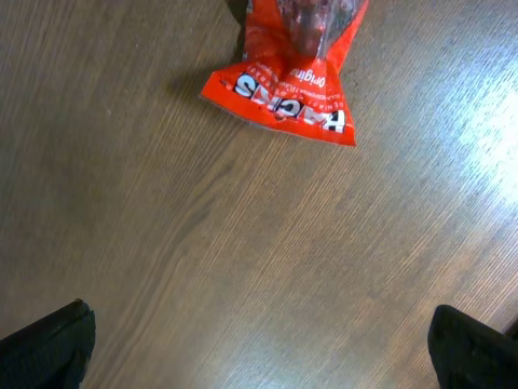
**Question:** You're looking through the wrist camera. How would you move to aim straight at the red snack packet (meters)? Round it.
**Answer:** Right 0.01 m, up 0.04 m.

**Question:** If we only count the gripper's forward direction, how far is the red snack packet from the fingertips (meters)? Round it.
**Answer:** Around 0.18 m.

